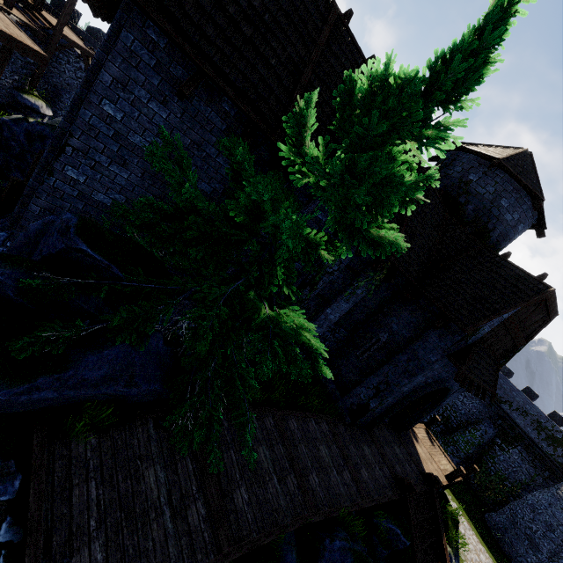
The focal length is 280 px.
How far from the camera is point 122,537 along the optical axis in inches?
170

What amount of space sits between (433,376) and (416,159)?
9.68 m

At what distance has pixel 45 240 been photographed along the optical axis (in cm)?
407

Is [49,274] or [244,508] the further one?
[244,508]

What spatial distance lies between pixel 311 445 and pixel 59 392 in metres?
7.63

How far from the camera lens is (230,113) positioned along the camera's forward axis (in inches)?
233

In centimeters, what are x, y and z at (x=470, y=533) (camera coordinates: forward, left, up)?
(2108, -1413, -1887)

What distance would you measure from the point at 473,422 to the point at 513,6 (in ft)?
126

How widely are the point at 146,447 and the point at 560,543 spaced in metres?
34.7

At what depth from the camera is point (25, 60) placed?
59.3ft

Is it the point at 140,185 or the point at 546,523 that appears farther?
the point at 546,523

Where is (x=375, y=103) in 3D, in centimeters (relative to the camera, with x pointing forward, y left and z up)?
(378, -126, 239)

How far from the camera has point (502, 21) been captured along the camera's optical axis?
4125 millimetres

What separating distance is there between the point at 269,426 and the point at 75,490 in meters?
5.02

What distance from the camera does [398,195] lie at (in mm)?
3350

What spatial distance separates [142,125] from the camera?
218 inches

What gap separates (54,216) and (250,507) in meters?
6.77

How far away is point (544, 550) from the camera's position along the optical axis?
22500mm

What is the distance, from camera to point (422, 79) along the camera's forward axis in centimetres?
366

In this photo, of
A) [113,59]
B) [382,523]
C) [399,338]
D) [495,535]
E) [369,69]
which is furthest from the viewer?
[495,535]

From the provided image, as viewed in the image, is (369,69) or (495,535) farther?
(495,535)

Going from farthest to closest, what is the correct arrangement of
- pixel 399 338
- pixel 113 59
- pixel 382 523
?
1. pixel 399 338
2. pixel 382 523
3. pixel 113 59

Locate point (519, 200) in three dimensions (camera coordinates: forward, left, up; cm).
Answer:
(1211, -1024, 350)
